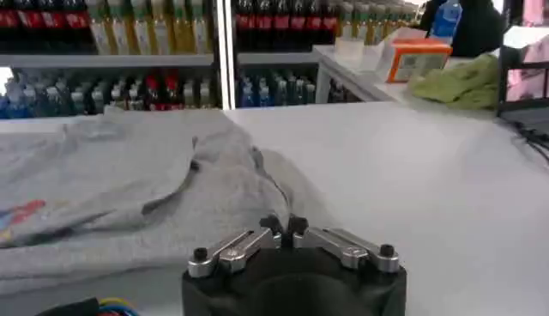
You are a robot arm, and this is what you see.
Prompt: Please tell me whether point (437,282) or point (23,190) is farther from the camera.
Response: point (23,190)

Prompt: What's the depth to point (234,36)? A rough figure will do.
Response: 1046 mm

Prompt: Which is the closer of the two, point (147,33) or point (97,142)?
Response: point (97,142)

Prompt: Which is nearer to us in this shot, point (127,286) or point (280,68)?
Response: point (127,286)

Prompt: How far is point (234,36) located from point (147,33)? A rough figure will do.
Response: 341 mm

